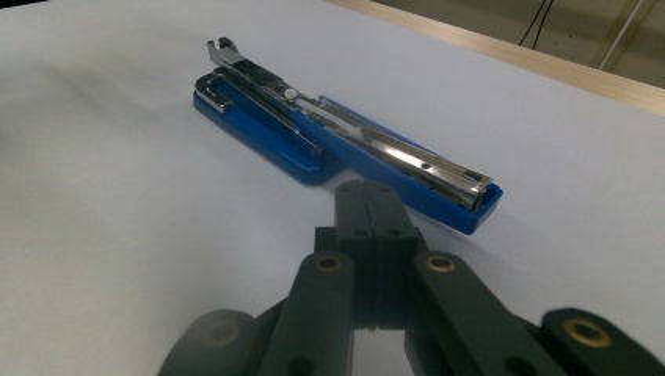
deeper of pixel (93, 318) and pixel (529, 176): pixel (529, 176)
pixel (35, 336) z-depth: 0.133 meters
depth of pixel (248, 209): 0.179 meters
which nearer pixel (160, 351) vs pixel (355, 83): pixel (160, 351)
